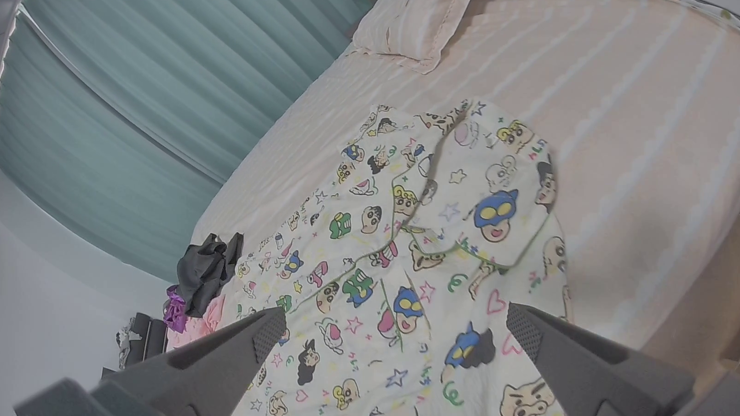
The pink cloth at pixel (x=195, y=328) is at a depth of 48.6cm.
